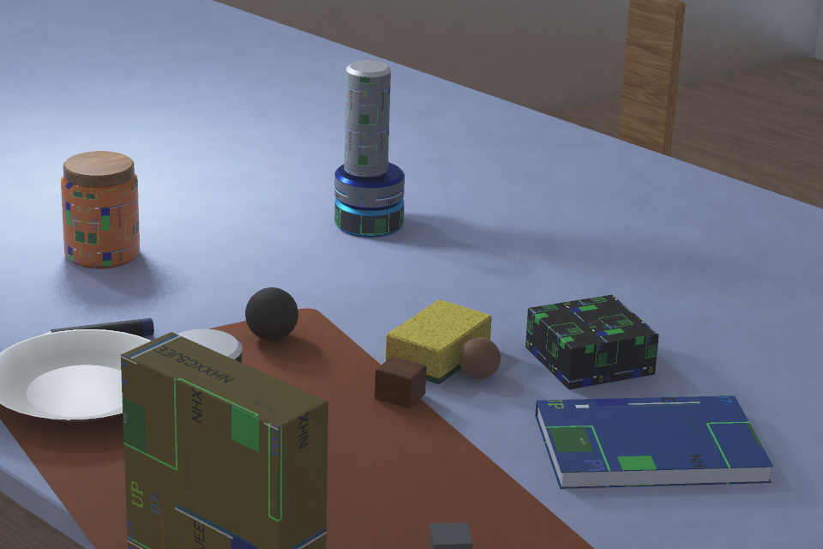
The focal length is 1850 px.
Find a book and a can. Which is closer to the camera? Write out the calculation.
Book: pixel (651, 442), depth ≈ 176.9 cm
Can: pixel (369, 189), depth ≈ 220.4 cm
Compare the depths: 176.9 < 220.4
Closer to the camera: book
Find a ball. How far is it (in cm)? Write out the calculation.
Location: (272, 314)
Opposite edges: (253, 295), (290, 332)
Size in the image = √((290 − 253)² + (332 − 295)²) = 52 px
Physical size ≈ 5.5 cm
Distance = focal length × physical size / size in the image = 1850 × 5.5 / 52 = 195.7 cm
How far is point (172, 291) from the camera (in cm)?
207.9
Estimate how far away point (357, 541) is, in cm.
162.8
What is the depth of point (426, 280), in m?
2.126
